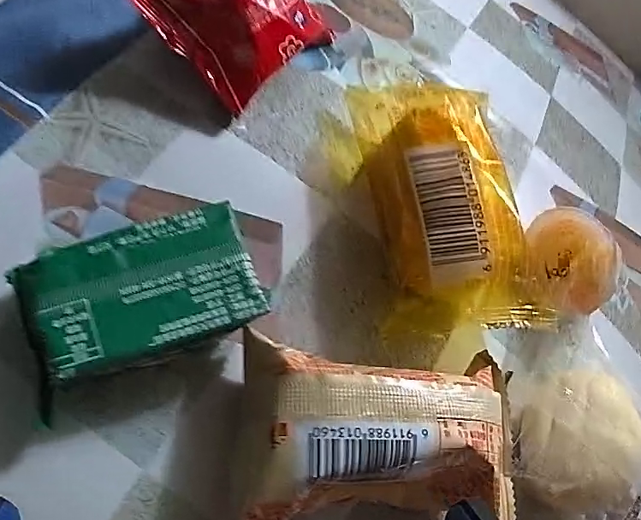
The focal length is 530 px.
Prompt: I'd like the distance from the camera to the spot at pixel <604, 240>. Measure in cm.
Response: The depth is 20.0 centimetres.

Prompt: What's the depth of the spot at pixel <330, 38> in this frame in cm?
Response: It's 24.8 centimetres away.

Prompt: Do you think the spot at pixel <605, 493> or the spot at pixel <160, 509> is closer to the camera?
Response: The spot at pixel <160, 509> is in front.

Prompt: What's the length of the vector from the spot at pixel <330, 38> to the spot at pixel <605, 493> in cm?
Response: Roughly 23.3 centimetres in a straight line.

